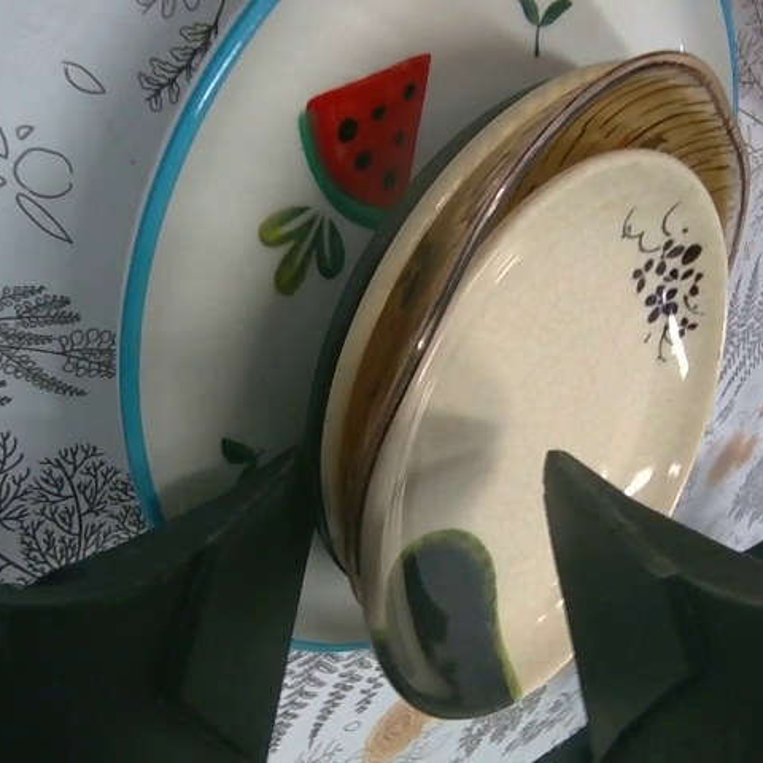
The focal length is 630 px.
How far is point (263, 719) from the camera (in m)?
0.105
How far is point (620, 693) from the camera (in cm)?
8.7
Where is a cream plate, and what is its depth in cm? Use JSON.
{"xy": [579, 337], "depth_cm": 17.3}
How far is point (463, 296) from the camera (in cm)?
10.8
